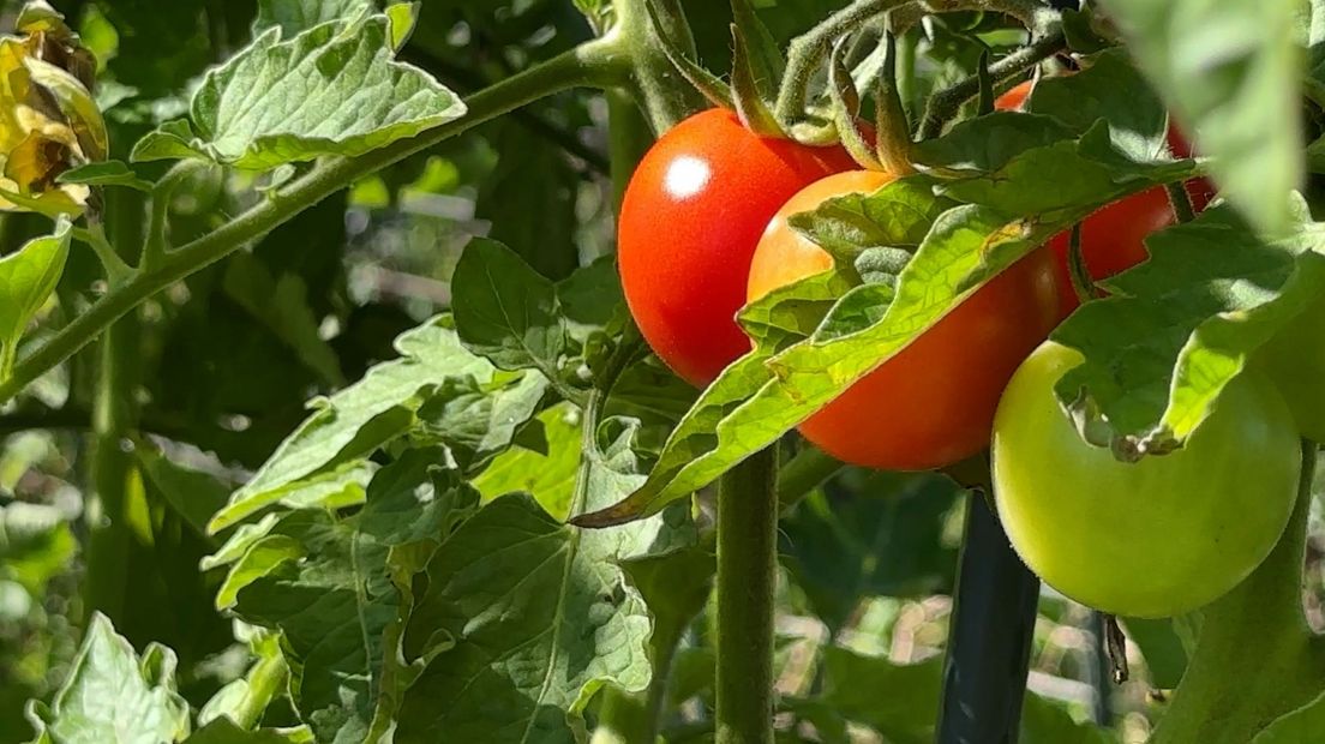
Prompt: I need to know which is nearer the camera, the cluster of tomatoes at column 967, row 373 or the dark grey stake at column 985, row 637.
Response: The cluster of tomatoes.

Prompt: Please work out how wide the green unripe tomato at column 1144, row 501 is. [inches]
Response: Looks like 2.0 inches.

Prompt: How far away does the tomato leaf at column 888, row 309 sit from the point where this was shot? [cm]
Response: Its depth is about 34.0 centimetres.

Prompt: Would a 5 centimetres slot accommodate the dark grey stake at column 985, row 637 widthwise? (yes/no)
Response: yes

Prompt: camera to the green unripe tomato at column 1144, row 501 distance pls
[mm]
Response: About 367 millimetres.

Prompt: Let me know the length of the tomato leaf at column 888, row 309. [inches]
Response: Somewhere around 4.0 inches.

